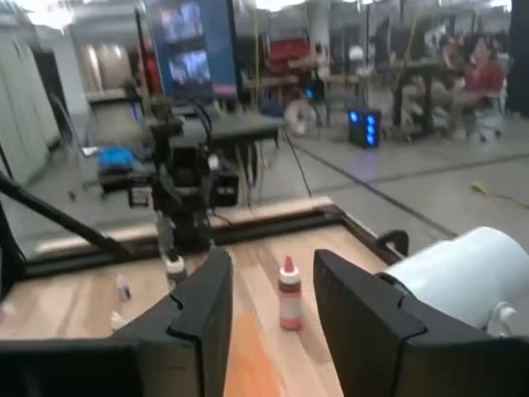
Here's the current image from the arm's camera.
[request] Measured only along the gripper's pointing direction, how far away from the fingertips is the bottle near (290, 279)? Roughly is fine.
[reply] 34 cm
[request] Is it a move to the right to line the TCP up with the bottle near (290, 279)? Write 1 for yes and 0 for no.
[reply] 1
